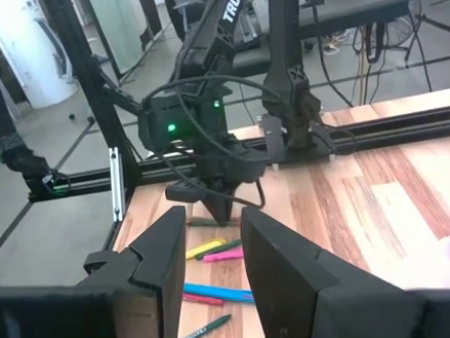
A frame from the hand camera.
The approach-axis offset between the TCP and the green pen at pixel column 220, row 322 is 23.1 centimeters.
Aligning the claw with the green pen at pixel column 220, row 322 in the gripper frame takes 3.9 centimeters right and 28.6 centimeters down.
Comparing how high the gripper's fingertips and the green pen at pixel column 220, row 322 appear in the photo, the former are higher.
